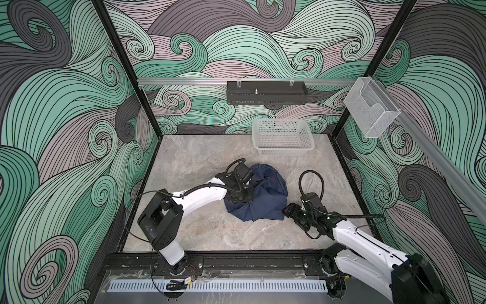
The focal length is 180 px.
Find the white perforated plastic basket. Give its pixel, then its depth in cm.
(271, 136), 123.9 cm
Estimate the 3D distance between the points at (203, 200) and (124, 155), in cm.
61.7
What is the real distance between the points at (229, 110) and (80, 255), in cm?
94.2
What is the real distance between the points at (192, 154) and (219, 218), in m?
0.44
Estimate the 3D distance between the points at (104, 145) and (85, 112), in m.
0.15
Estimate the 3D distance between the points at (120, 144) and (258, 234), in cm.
77.7
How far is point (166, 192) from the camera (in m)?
0.48
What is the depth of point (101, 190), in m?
0.76
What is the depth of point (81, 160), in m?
0.66
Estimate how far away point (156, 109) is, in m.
1.13
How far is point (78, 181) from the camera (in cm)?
65.3
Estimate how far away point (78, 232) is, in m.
0.65
